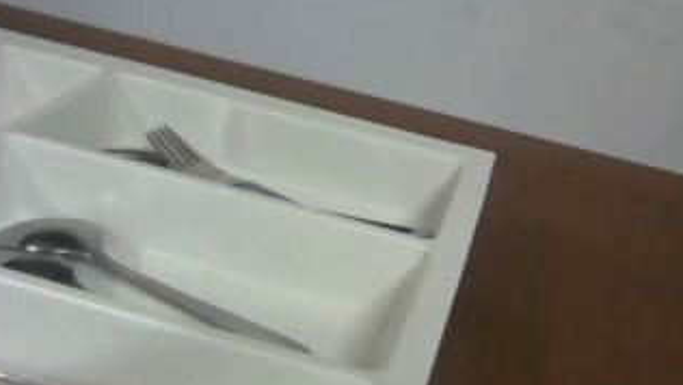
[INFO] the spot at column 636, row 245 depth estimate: 47 centimeters
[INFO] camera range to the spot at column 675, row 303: 42 centimeters
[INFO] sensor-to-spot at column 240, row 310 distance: 38 centimeters
